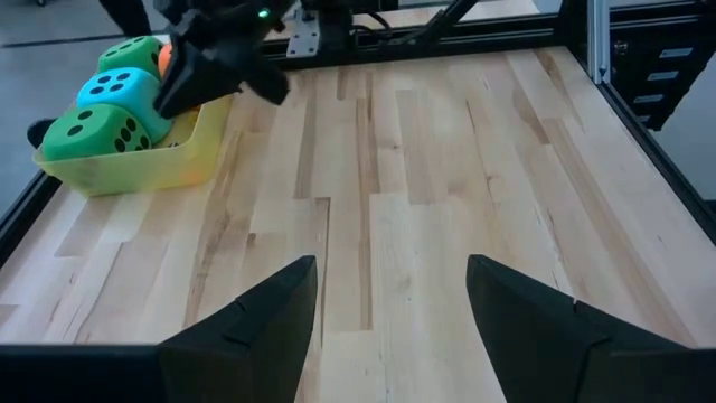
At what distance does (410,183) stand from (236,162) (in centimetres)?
22.2

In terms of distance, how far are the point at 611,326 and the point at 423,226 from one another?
0.310 m

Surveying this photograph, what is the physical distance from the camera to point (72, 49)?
2.769 m

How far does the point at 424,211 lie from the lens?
387mm

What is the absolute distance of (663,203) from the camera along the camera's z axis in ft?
1.194

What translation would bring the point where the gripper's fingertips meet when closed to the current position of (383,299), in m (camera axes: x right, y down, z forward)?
(0.010, 0.066, 0.219)

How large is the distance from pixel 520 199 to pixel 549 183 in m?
0.043

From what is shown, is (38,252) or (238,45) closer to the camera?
(238,45)

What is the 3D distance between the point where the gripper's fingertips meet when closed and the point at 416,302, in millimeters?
227

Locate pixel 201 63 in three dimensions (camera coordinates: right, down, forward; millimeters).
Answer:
(-142, -126, 321)

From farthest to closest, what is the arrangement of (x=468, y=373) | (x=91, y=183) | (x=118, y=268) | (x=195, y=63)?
(x=91, y=183) → (x=118, y=268) → (x=195, y=63) → (x=468, y=373)

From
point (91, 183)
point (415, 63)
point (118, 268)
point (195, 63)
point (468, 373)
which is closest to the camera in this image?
point (468, 373)

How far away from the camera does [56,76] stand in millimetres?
2525

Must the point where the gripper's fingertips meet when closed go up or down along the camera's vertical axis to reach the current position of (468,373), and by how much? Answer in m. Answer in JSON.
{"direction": "down", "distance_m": 0.113}

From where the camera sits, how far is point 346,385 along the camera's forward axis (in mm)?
285

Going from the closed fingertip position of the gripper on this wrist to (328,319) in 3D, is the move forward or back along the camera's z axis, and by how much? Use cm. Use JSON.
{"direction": "forward", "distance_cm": 21.1}

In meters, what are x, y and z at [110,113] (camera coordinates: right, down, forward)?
(-0.291, -0.106, 0.416)

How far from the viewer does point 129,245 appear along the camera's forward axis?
394 mm

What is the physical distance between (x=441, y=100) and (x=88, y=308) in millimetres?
477

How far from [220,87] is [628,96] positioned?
0.669m

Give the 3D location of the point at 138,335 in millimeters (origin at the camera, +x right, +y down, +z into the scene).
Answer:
(-203, 119, 327)

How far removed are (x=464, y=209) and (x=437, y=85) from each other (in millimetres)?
230

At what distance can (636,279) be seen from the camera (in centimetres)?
31.7

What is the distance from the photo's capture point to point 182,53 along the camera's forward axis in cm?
34.4

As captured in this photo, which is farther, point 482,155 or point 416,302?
point 482,155

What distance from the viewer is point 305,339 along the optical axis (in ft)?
0.305

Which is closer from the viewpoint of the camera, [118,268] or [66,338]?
[66,338]
